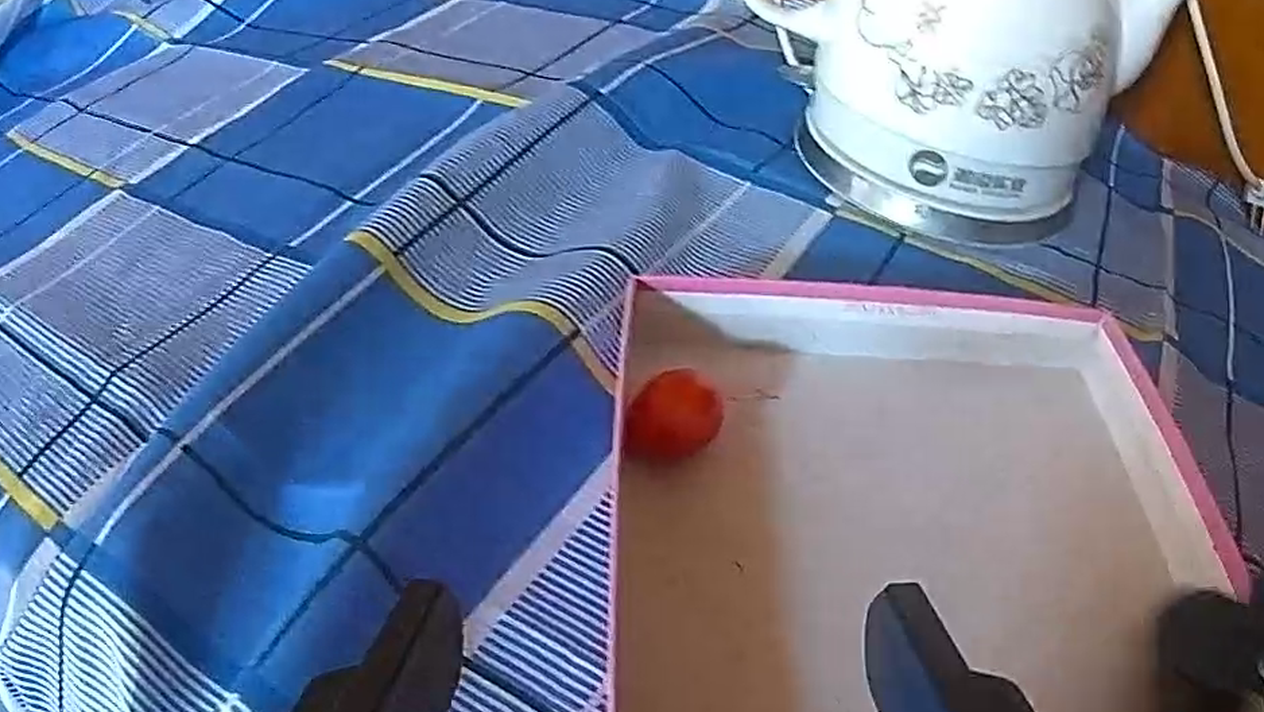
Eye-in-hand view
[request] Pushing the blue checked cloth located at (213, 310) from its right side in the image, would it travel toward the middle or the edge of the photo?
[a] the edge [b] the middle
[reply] a
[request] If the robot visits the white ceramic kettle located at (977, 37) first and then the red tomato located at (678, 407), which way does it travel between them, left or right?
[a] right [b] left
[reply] b
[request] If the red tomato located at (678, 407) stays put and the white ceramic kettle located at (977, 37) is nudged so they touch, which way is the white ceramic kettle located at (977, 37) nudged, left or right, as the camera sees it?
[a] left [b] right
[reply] a
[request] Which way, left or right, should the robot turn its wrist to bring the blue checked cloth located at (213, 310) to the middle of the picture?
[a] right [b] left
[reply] b
